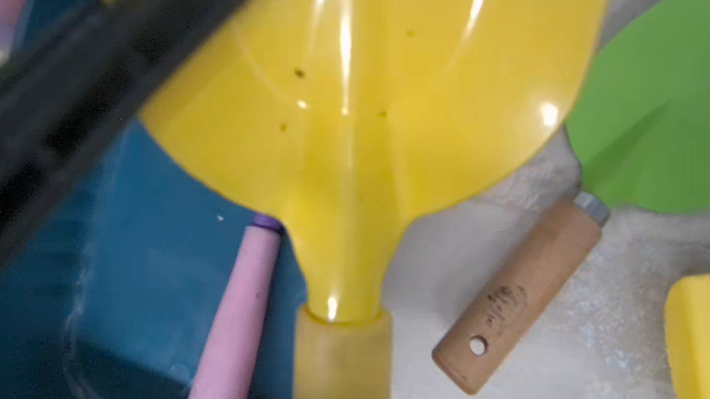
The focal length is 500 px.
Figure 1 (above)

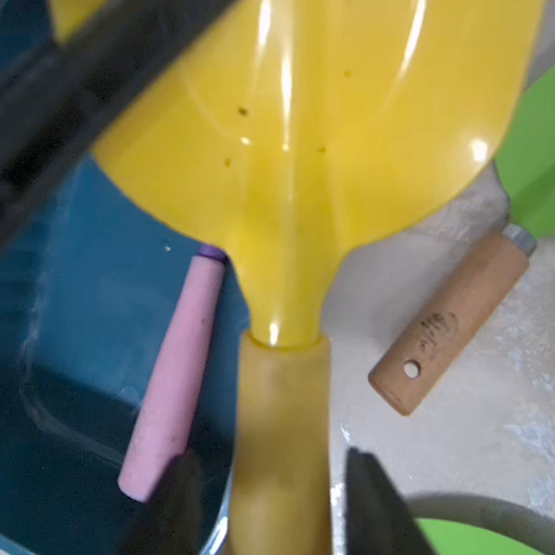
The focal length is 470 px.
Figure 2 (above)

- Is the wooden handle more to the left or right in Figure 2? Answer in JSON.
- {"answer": "right"}
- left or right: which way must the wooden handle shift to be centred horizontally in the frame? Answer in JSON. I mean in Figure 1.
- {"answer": "left"}
